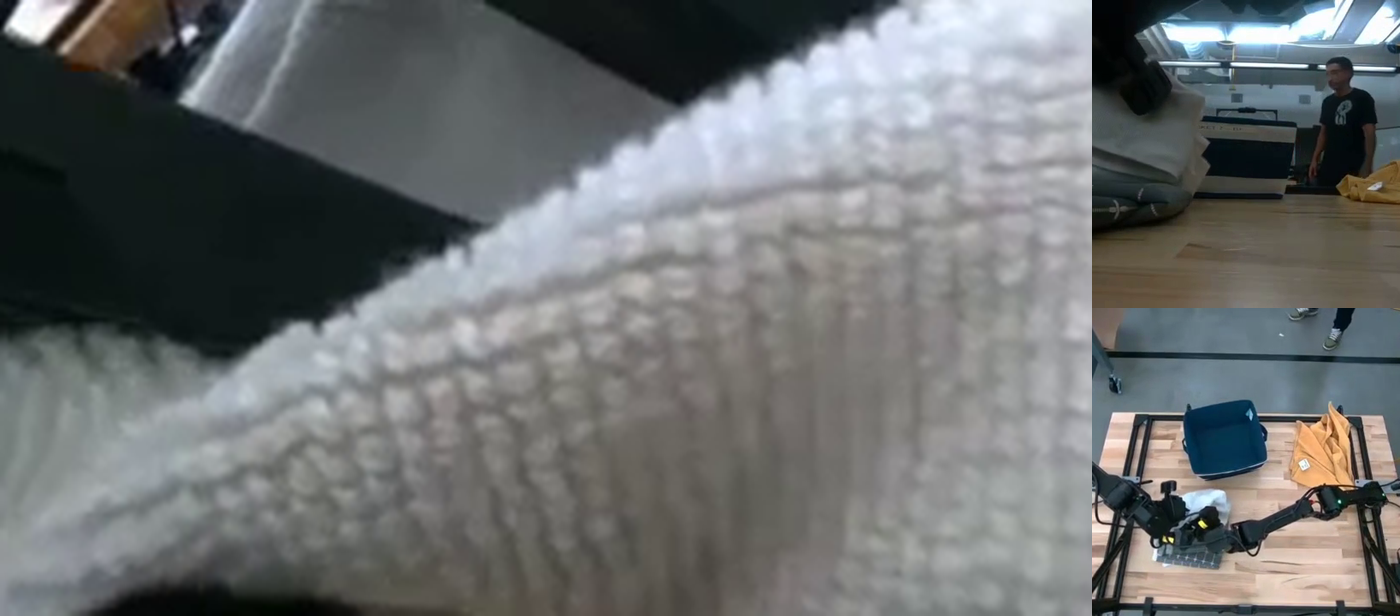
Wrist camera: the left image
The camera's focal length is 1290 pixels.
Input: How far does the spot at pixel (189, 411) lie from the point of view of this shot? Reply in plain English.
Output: Maybe 2.5 inches.
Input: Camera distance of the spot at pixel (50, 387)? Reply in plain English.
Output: Roughly 2.7 inches from the viewpoint.
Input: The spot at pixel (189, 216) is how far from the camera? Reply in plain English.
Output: The spot at pixel (189, 216) sits about 2.9 inches away.
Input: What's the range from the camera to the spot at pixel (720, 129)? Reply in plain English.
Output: Around 2.3 inches.
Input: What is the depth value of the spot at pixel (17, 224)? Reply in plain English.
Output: Somewhere near 2.8 inches.
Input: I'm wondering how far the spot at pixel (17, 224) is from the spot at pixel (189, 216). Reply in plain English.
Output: It's about 0.4 inches.
